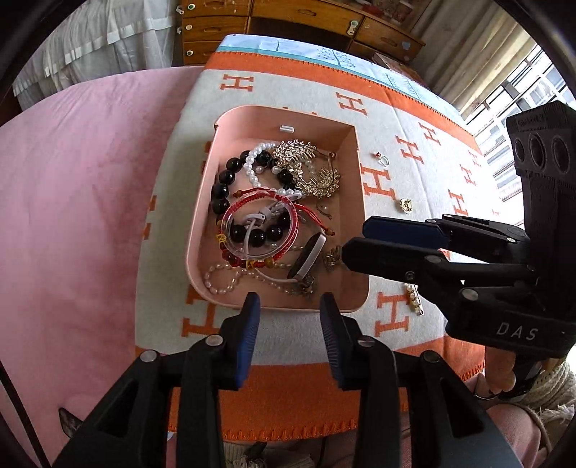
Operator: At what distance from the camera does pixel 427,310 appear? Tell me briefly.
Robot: Estimated at 8.2 inches.
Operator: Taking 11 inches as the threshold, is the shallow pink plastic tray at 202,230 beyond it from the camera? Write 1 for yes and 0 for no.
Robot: 0
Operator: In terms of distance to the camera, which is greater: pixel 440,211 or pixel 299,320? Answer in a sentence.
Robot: Pixel 440,211 is the more distant one.
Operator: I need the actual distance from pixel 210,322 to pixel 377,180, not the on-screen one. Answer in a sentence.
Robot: It's about 9.2 inches.
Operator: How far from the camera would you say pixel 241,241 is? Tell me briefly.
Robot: Looks like 6.9 inches.
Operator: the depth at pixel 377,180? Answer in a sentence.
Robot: The camera is 9.5 inches from pixel 377,180.
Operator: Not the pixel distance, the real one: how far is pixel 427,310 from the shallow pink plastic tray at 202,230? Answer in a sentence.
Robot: My estimate is 9.6 inches.
